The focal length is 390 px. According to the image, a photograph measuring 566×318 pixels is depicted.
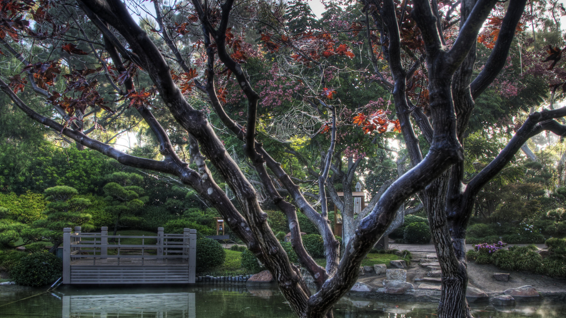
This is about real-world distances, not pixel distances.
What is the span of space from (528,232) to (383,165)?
7482 mm

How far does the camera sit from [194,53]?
653 centimetres

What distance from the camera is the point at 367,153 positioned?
10473 mm

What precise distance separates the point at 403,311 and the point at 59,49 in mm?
15829

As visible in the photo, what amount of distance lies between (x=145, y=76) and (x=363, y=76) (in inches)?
517

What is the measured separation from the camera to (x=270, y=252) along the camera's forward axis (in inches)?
88.5

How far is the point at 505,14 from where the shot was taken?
2430 mm

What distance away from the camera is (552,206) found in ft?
49.0

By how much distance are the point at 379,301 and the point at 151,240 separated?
9.23m

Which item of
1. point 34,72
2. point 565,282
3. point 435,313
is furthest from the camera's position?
point 565,282

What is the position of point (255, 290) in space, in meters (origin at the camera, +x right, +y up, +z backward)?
(-0.68, -3.23, -9.50)

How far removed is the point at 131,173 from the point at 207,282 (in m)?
6.45

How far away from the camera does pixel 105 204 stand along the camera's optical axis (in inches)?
573

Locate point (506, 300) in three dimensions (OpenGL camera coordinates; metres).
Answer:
(4.65, -2.96, -8.14)

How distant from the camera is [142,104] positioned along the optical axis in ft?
8.65

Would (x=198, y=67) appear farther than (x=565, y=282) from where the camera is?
No

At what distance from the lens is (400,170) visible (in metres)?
11.3

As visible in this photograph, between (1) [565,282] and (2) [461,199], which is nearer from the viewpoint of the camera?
(2) [461,199]

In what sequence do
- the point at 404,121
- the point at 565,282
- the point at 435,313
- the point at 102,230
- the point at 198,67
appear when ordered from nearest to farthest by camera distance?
1. the point at 404,121
2. the point at 198,67
3. the point at 435,313
4. the point at 565,282
5. the point at 102,230

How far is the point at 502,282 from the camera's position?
921cm

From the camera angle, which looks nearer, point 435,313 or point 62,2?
point 62,2

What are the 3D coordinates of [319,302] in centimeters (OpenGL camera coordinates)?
(21, -82, -220)

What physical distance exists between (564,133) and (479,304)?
6.56m
